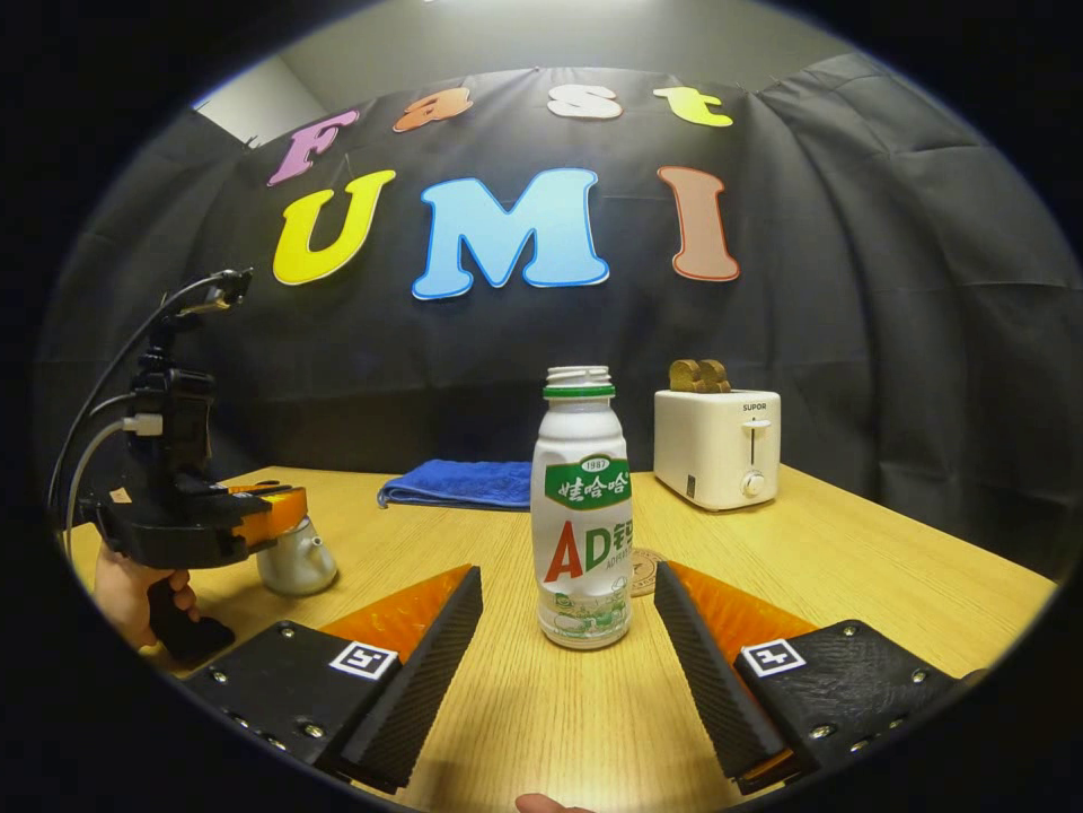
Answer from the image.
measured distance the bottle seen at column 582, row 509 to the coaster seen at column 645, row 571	0.173 m
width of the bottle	0.055 m
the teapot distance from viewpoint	0.219 m
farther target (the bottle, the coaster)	The coaster
